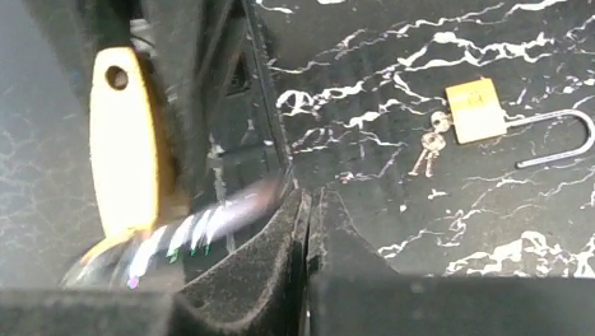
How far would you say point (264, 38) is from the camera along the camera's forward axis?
0.595 m

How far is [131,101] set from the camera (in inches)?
6.67

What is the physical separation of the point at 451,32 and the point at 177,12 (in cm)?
43.3

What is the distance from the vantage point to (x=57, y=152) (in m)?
0.629

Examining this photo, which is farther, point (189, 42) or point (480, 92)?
point (480, 92)

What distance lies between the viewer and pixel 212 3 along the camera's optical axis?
0.668 feet

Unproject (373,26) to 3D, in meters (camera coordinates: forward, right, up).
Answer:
(0.568, 0.081, 0.149)

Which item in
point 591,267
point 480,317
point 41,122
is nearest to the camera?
point 480,317

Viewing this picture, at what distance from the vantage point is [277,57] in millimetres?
587

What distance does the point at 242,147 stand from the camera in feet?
1.902

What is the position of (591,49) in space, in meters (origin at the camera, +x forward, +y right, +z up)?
(0.514, 0.289, 0.117)

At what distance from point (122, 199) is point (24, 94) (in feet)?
1.814

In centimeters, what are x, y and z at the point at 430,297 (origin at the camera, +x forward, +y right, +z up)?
(3.4, 0.8, -0.8)

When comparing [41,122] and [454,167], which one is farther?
[41,122]

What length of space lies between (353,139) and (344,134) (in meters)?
0.011

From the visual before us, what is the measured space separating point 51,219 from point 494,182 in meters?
0.464

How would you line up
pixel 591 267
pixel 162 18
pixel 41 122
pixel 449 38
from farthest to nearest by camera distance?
pixel 41 122
pixel 449 38
pixel 591 267
pixel 162 18

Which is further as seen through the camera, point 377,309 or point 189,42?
point 189,42

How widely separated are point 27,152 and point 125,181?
529 millimetres

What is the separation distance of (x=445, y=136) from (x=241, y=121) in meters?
0.211

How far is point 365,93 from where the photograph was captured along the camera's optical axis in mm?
559

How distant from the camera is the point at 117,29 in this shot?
0.644 feet

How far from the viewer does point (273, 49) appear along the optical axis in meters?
0.590
